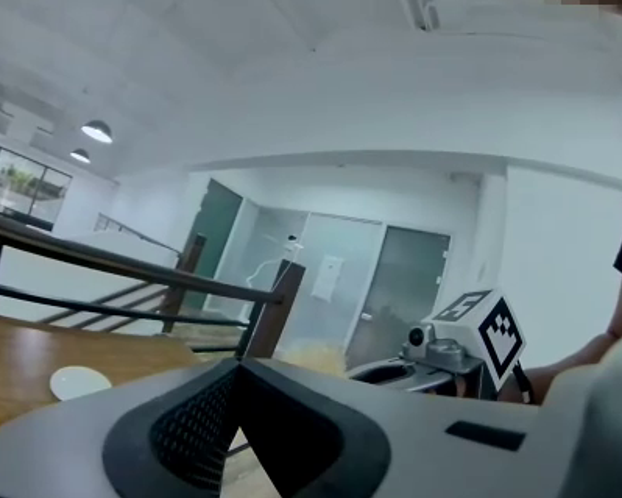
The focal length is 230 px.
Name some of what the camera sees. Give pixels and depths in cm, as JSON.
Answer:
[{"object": "plate", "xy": [80, 383], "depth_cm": 36.3}]

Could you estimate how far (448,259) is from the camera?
3.223m

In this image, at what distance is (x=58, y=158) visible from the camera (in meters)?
3.604

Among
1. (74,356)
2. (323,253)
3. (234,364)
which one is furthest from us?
(323,253)

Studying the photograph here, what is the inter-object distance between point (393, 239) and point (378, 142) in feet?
7.193

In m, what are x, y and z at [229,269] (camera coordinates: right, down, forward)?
(-1.592, 0.419, 4.510)

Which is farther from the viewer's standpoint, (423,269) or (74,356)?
(423,269)

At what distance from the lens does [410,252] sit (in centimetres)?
352.0

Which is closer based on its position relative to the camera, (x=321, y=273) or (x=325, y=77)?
(x=325, y=77)

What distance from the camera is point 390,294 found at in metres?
3.511

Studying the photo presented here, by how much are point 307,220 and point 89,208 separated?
580.1cm

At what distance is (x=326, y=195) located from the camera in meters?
4.184

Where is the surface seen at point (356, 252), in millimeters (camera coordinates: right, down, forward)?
(711, 50, 3840)

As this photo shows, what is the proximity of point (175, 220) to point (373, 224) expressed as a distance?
316.9cm

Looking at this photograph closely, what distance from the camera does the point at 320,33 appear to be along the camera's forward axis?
215.6 cm

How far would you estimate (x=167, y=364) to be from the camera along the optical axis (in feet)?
2.251

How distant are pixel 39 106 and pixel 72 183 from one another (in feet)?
7.199

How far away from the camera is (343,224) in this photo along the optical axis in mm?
4025
